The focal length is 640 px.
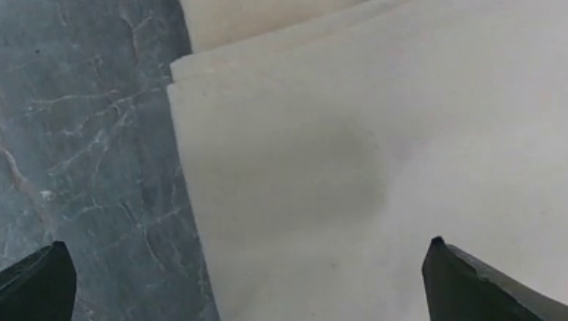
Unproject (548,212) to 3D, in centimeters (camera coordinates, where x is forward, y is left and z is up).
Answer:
(21.7, -8.9, -1.8)

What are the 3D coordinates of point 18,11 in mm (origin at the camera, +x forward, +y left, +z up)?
(212, 90, 50)

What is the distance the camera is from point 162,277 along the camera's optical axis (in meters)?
0.240

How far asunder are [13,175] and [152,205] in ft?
0.163

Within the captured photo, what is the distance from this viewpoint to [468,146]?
0.202 meters

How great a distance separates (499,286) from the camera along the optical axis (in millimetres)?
112

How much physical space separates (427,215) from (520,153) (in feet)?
0.125

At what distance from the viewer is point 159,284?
24.0 cm

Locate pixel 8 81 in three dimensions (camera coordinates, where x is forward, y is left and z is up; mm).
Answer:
(214, 94, 27)

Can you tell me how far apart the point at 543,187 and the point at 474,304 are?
4.40 inches

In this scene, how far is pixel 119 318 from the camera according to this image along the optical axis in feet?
0.776

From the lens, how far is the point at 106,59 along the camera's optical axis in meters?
0.224

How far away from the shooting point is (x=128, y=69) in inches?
8.92

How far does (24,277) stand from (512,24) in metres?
0.155

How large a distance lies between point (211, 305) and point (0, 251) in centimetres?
8.2

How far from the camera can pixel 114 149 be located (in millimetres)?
228

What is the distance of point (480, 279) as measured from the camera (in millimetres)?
116

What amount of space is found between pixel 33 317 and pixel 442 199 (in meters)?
0.130
